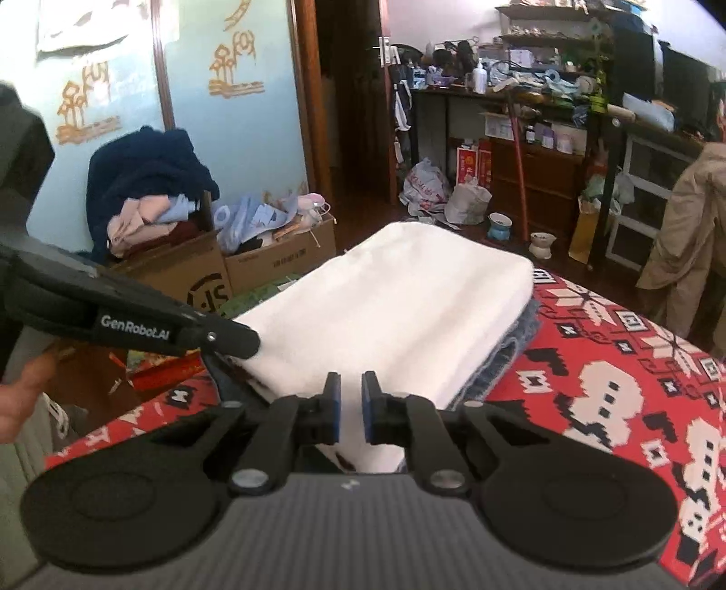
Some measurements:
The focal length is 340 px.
**Question:** Tell me the distance from the viewpoint to the red patterned cover @ column 613, row 363.
**Answer:** approx. 23.1 centimetres

**Question:** am i right that the spot at pixel column 459, row 364 is further from camera than the folded white cloth @ column 409, row 295
Yes or no?
**Answer:** no

**Question:** Of the two, the spot at pixel column 612, row 432 and the spot at pixel column 140, row 145, which one is farther back?
**Answer:** the spot at pixel column 140, row 145

**Question:** What's the depth of the spot at pixel column 618, row 420 in this frame?
**Answer:** approx. 18.5 centimetres

**Question:** How far away does the spot at pixel column 87, row 208 sit from the point where this was shot?
**Answer:** approx. 87.5 centimetres

**Question:** depth from camera for the spot at pixel column 586, row 223
**Answer:** approx. 119.7 centimetres

**Question:** Tell me the distance from the viewpoint to the spot at pixel column 391, row 311.
**Answer:** approx. 20.6 centimetres

